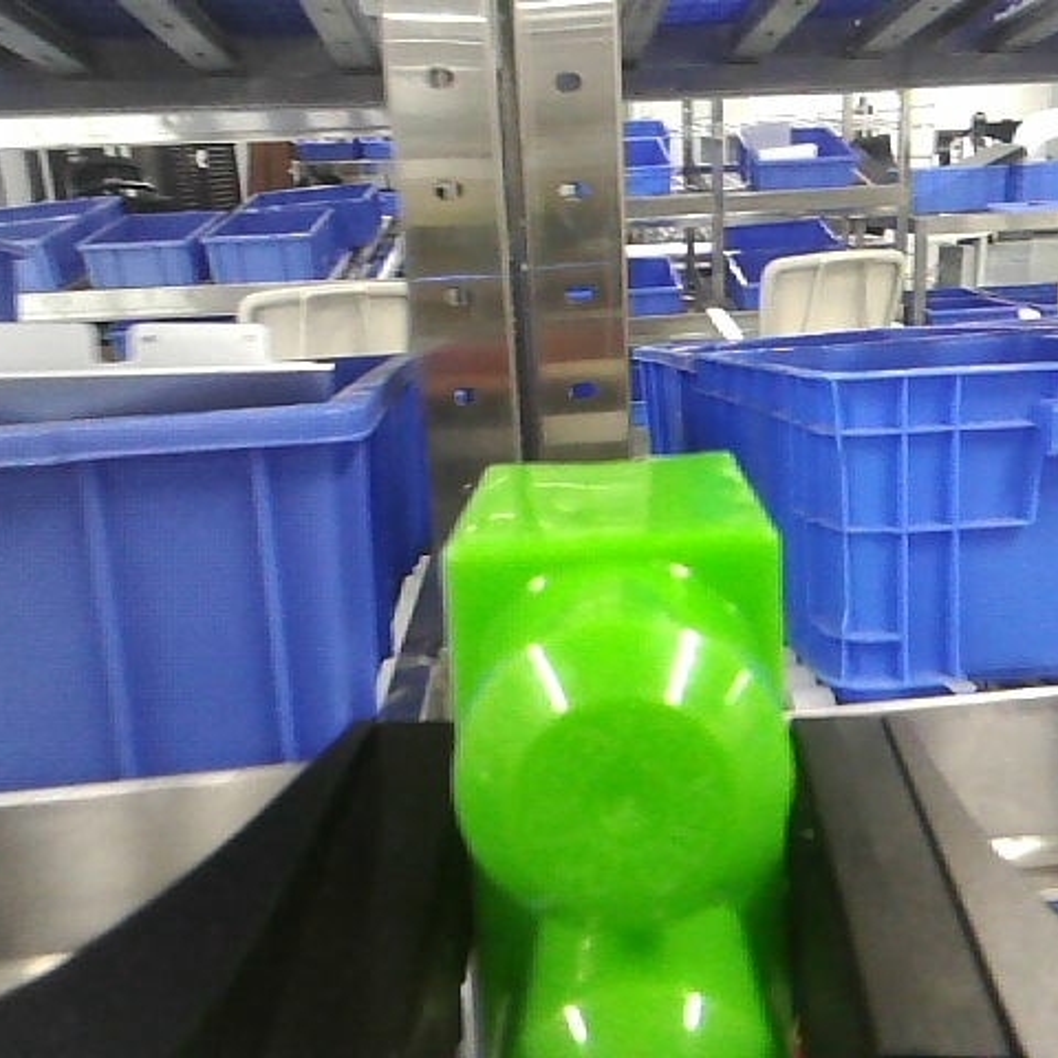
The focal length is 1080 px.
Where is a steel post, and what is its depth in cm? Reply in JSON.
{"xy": [505, 245], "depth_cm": 50.4}
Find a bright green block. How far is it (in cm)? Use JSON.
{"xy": [618, 730], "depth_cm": 8.5}
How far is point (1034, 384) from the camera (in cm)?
51.6
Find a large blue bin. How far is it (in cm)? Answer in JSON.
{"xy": [1010, 497], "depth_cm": 52.7}
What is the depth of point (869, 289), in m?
3.164
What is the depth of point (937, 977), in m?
0.073
